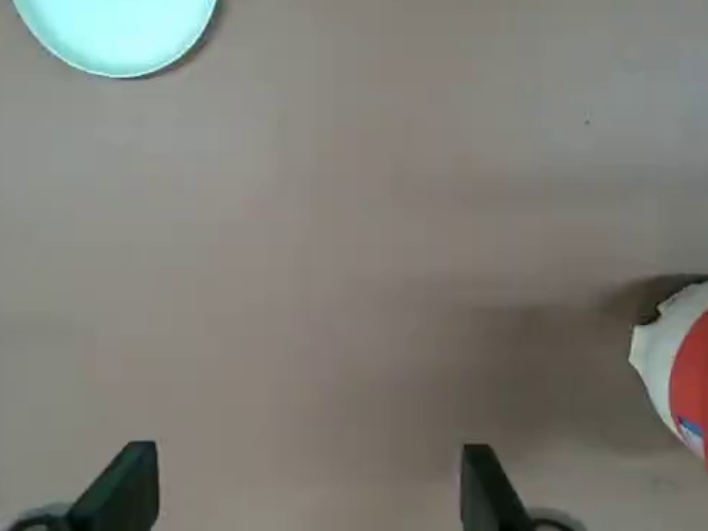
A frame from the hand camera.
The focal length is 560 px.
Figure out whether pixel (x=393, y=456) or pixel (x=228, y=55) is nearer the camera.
Pixel (x=228, y=55) is nearer the lens.
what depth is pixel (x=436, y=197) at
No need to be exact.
It's 22 inches away.
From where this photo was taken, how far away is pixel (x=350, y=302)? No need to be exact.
22 inches or so.
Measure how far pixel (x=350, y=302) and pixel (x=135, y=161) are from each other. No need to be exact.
roughly 10 inches
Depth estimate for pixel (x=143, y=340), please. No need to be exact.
22 inches, roughly.
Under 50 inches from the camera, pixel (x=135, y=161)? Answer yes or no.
yes
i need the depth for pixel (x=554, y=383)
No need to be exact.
23 inches from the camera.
